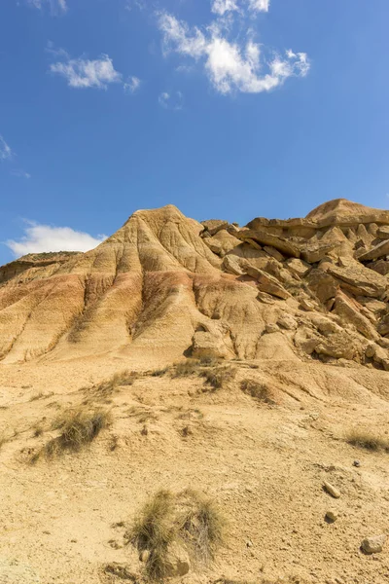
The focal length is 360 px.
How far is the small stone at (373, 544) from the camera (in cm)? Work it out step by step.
Endpoints: (360, 546), (385, 541)
True span ≈ 36.1 cm
Apparent span = √((385 − 360)² + (546 − 541)²) = 25 px
Distance from the camera = focal length × true span / apparent span = 360 × 36.1 / 25 = 519.8 cm
